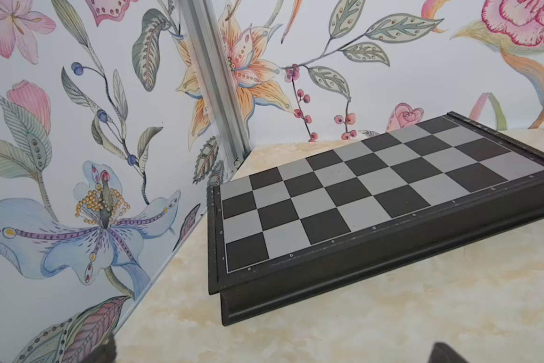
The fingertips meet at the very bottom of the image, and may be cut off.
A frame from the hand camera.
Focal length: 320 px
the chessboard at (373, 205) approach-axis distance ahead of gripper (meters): 0.18
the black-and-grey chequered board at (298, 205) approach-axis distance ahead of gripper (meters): 0.21
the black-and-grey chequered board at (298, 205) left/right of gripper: right
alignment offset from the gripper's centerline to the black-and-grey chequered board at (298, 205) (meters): 0.02 to the right and 0.07 down
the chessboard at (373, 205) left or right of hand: right
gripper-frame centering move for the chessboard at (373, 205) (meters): 0.09 to the right and 0.06 down
